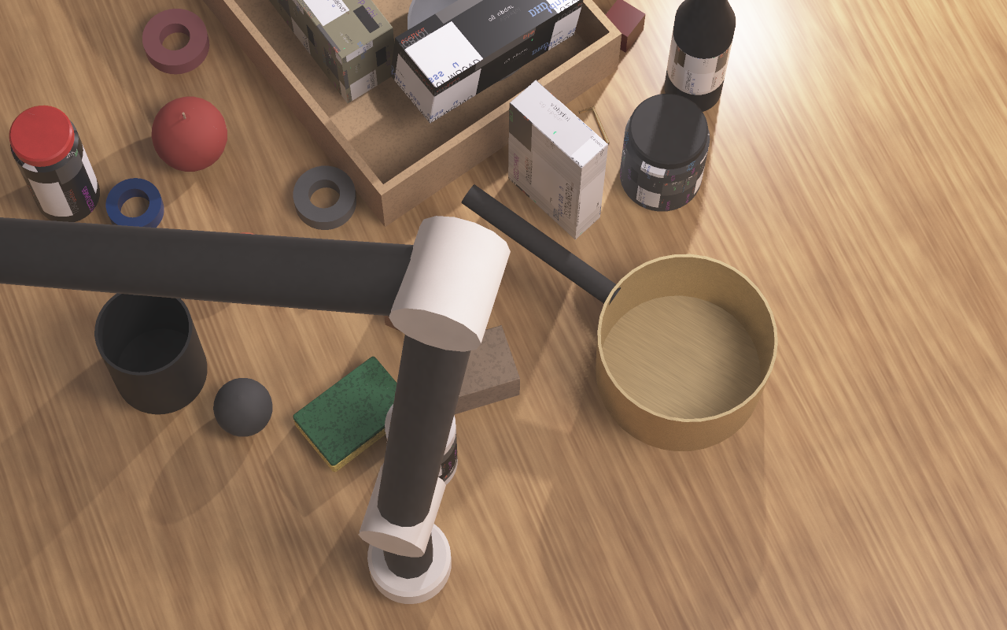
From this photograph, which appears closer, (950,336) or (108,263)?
(108,263)

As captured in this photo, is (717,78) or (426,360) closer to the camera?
(426,360)

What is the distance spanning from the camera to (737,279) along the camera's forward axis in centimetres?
199.2

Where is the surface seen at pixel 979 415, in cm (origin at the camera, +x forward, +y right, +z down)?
(203.0, 46.5, 9.8)

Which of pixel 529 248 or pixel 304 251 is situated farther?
pixel 529 248

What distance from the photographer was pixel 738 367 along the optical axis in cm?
204.3

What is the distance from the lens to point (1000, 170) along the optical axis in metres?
2.129

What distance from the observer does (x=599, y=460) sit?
2.011 m

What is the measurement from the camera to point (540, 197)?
6.853 feet

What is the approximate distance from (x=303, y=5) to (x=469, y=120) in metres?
0.208

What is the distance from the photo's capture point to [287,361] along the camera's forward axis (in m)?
2.049

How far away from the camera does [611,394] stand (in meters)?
1.975

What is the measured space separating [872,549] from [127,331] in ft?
2.458

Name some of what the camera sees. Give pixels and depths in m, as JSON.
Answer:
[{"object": "jar", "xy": [664, 152], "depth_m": 2.013}, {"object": "hex key", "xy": [598, 121], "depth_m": 2.145}]

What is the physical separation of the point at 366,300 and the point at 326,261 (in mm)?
37

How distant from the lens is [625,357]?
2.047 meters

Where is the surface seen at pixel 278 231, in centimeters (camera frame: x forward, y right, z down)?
(210.1, -22.8, -8.5)

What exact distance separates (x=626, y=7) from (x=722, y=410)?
0.442 metres
